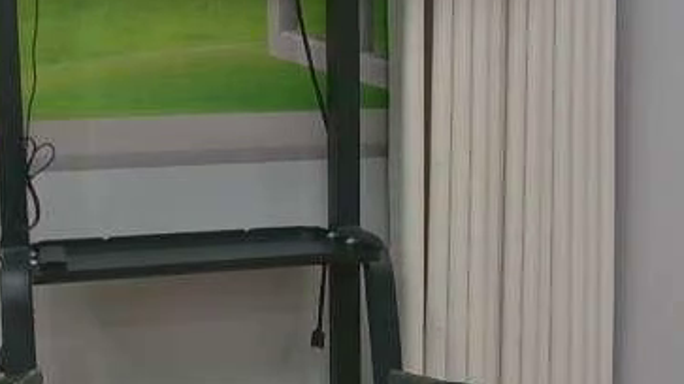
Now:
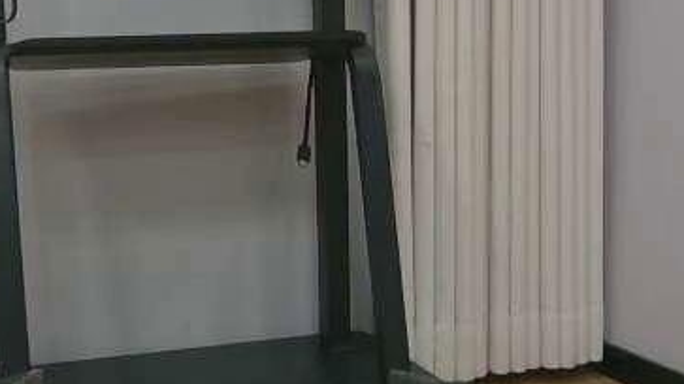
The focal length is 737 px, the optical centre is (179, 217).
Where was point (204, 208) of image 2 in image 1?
[219, 373]
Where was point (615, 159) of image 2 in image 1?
[623, 333]
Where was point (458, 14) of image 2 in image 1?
[471, 201]
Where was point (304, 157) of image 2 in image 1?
[318, 343]
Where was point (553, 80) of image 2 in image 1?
[563, 261]
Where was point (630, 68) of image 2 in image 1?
[639, 251]
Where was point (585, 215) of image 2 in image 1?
out of view
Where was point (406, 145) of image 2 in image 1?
[418, 327]
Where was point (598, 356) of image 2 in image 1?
out of view
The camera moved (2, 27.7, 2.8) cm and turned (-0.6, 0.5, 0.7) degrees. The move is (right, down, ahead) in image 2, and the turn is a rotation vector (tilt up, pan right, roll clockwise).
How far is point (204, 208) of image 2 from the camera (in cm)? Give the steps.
Match in image 1: (219, 373)
Lens distortion: small
With the camera's turn undone = (219, 373) rotated by (0.6, -0.5, -0.7) degrees = (214, 364)
Shift in y = 364 - 208 = 156 px
Pixels from centre = 364 - 217 = 147 px
Depth = (focal length × move down - pixels from centre × move ahead) / shift = (737 × 27.7 - 147 × 2.8) / 156 = (20414.9 - 411.6) / 156 = 20003.3 / 156 = 128.2 cm
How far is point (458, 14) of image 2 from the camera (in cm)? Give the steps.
Match in image 1: (471, 201)
Lens distortion: small
With the camera's turn undone = (471, 201) rotated by (0.6, -0.5, -0.7) degrees = (463, 190)
Shift in y = 190 - 14 = 176 px
Pixels from centre = 190 - 217 = -27 px
Depth = (focal length × move down - pixels from centre × move ahead) / shift = (737 × 27.7 - (-27) × 2.8) / 176 = (20414.9 - (-75.6)) / 176 = 20490.5 / 176 = 116.4 cm
